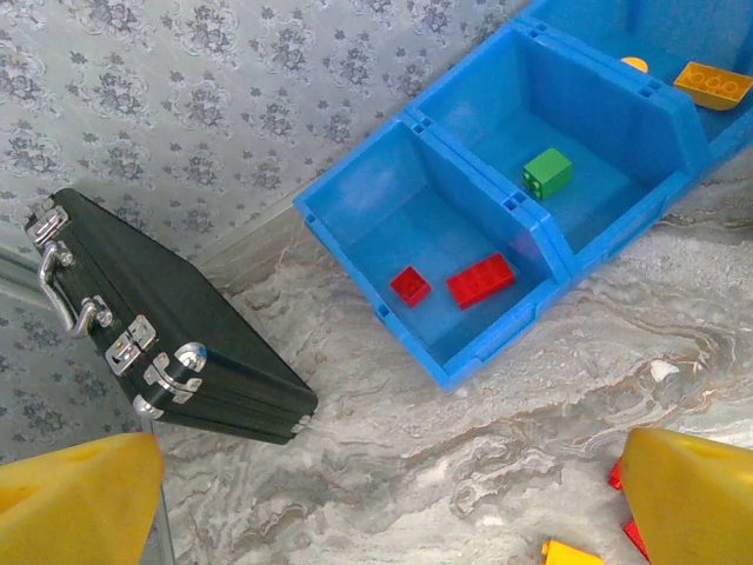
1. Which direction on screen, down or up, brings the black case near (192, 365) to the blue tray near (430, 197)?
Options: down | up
up
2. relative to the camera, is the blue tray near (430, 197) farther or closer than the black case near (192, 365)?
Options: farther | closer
farther
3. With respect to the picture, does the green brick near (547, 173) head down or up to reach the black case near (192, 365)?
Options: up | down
down
